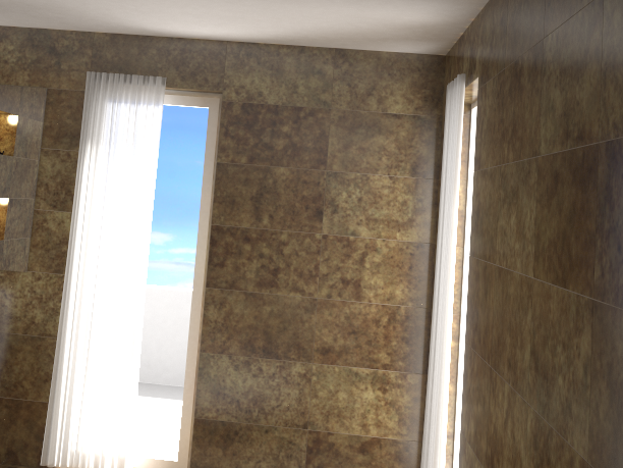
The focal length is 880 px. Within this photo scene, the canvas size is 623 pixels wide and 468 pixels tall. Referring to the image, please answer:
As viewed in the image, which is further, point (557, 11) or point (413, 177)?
point (413, 177)

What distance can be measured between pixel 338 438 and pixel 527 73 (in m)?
2.83

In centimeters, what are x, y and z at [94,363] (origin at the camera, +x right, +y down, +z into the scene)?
(-123, 72, 507)

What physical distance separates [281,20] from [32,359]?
2419 millimetres

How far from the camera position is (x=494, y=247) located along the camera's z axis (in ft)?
10.9

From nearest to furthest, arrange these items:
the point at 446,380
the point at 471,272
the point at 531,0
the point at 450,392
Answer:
the point at 531,0
the point at 471,272
the point at 446,380
the point at 450,392

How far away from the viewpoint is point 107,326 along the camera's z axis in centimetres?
507

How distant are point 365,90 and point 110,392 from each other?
2.23 meters

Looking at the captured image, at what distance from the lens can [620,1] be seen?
76.7 inches

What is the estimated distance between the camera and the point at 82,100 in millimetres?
5068

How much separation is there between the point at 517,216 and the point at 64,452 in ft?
10.5

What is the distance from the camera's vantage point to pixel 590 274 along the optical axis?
2.12 meters

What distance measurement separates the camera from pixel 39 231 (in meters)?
5.10

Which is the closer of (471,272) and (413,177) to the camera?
(471,272)

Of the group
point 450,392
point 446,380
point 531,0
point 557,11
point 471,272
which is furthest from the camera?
point 450,392

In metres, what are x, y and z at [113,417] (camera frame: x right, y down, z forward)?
(-1.11, 1.01, 5.10)

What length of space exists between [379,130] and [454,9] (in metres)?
1.27

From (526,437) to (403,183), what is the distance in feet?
8.23

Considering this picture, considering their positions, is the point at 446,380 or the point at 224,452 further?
the point at 224,452

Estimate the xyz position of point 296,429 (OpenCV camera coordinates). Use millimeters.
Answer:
(-89, 1060, 5105)

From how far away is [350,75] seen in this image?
5038 mm

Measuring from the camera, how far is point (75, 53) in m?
5.06

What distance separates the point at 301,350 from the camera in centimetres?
509
